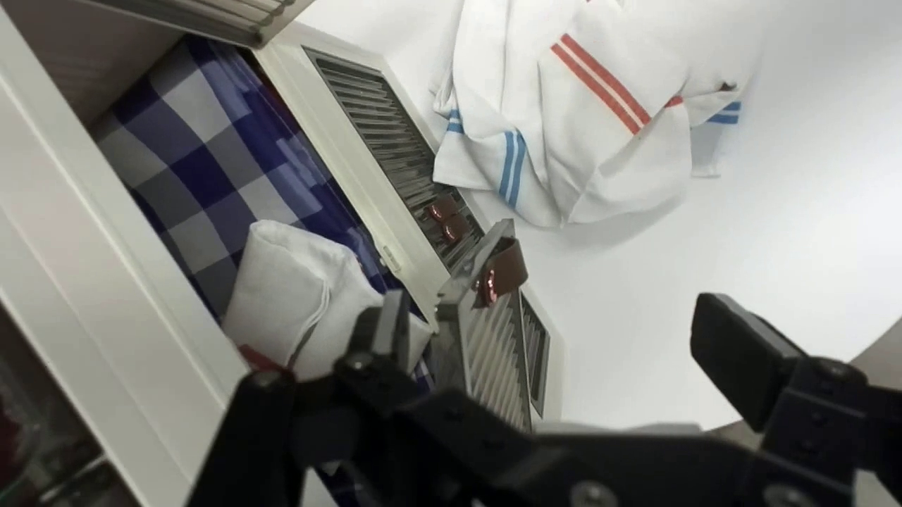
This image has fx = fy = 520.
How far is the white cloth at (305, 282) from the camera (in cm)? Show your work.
True size ≈ 9.7 cm
Edges: (265, 355), (330, 240)
Apparent size = √((330 − 265)² + (355 − 240)²) = 132 px
Depth = focal length × true size / apparent size = 520 × 9.7 / 132 = 38.2 cm
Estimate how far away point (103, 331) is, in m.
0.157
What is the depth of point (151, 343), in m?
0.168
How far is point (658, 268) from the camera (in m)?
0.659
